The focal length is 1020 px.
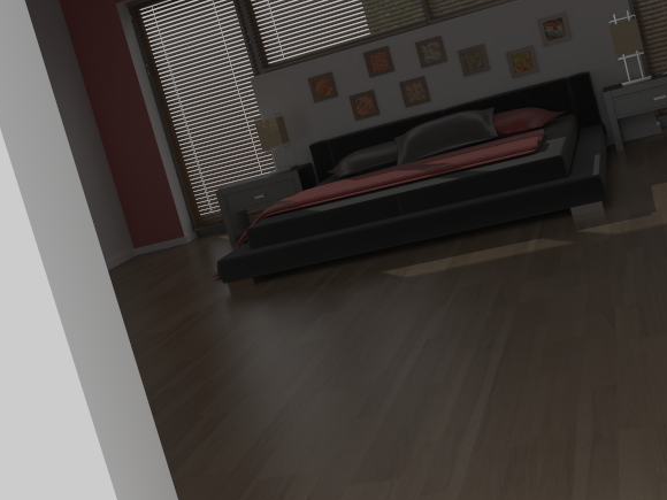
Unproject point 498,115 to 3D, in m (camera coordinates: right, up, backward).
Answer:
(1.15, 0.94, -7.17)

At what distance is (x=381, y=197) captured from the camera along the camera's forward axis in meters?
5.71

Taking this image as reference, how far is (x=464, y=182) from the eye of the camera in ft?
18.2

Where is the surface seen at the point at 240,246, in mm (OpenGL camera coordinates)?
(-565, 22, -6201)

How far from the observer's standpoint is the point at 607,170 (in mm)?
6449

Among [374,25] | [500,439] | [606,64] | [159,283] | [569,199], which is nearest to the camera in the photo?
[500,439]

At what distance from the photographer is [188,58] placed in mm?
8519

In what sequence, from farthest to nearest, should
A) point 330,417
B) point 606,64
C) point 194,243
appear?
point 194,243 → point 606,64 → point 330,417

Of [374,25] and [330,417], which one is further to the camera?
[374,25]

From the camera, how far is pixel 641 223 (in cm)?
474

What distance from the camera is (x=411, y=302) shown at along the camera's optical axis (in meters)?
4.43

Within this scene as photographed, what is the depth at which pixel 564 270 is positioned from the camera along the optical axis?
426cm

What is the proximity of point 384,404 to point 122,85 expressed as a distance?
235 inches

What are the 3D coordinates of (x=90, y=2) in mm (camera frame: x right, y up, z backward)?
(-2044, 2078, -8432)

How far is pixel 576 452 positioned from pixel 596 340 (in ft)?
2.75

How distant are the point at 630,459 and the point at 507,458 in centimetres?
31

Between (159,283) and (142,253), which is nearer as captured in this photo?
(159,283)

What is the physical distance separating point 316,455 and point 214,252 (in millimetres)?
4869

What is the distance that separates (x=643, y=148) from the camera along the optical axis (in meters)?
6.94

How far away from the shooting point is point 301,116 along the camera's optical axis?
8.09 metres

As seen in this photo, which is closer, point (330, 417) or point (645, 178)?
point (330, 417)

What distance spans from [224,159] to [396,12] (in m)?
1.90

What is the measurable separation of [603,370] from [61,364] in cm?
176
